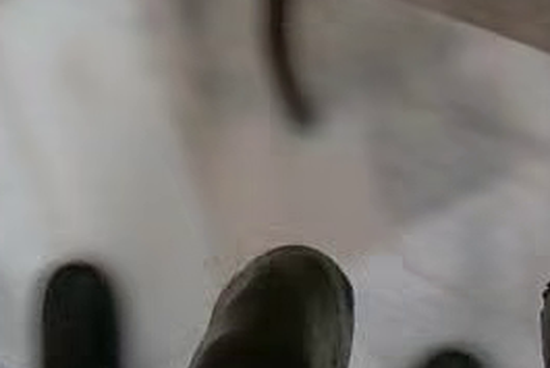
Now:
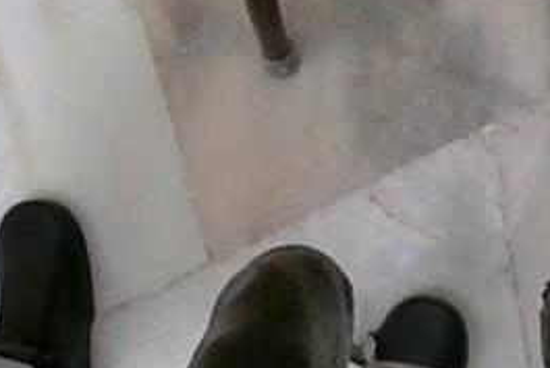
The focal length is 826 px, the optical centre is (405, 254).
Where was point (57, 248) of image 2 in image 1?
[86, 312]
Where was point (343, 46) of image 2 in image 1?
[365, 108]
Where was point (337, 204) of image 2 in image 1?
[359, 260]
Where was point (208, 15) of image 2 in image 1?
[228, 78]
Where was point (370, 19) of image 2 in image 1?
[386, 77]
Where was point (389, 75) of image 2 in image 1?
[406, 132]
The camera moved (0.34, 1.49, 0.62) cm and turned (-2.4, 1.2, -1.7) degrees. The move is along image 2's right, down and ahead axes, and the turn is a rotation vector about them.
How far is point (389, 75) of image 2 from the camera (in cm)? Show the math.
Match in image 1: (406, 132)
Lens distortion: small
With the camera's turn undone = (406, 132) rotated by (2.4, -1.2, 1.7) degrees = (393, 96)
Parallax in y = 96 − 75 = 21 px
Pixels from centre = 96 − 254 = -158 px
Depth = (focal length × move down − pixels from centre × move ahead) / parallax = (826 × 1.49 − (-158) × 0.62) / 21 = (1230.74 − (-97.96)) / 21 = 1328.7 / 21 = 63.3 cm
